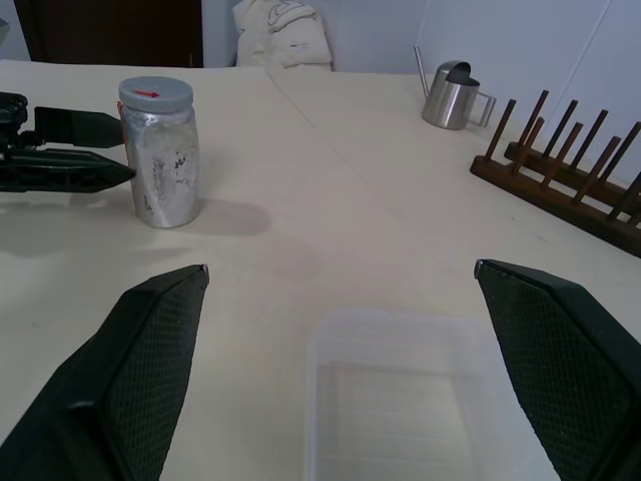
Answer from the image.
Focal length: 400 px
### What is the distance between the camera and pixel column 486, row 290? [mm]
100 mm

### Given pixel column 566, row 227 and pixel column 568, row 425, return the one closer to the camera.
pixel column 568, row 425

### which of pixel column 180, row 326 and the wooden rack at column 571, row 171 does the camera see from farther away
the wooden rack at column 571, row 171

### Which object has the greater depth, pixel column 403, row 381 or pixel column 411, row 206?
pixel column 411, row 206

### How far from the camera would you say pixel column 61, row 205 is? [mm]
328 mm

